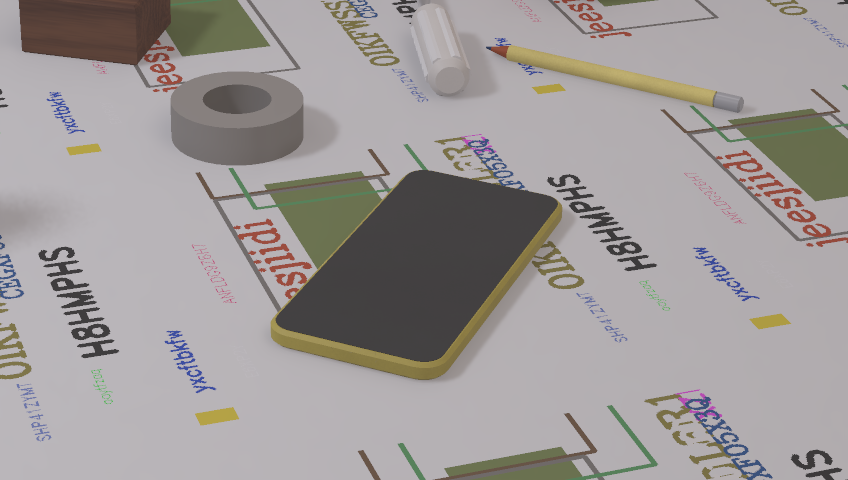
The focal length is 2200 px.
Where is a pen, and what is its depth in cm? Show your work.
Position in the image: (620, 77)
Endpoints: (486, 47), (742, 105)
Apparent size = √((742 − 486)² + (105 − 47)²) = 262 px
Real size ≈ 13.7 cm
Distance from the camera = focal length × real size / apparent size = 2200 × 13.7 / 262 = 115.0 cm
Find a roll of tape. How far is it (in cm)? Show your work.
Position in the image: (237, 118)
Endpoints: (171, 118), (303, 118)
Apparent size = 303 − 171 = 132 px
Real size ≈ 6.1 cm
Distance from the camera = focal length × real size / apparent size = 2200 × 6.1 / 132 = 101.7 cm
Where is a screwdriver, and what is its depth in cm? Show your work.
Position in the image: (439, 49)
Endpoints: (417, 53), (459, 39)
Apparent size = √((459 − 417)² + (53 − 39)²) = 44 px
Real size ≈ 2.2 cm
Distance from the camera = focal length × real size / apparent size = 2200 × 2.2 / 44 = 110.0 cm
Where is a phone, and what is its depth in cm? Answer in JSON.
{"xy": [418, 275], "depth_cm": 90.6}
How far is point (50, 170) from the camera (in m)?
0.996
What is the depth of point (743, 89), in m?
1.094
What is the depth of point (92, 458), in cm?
79.9
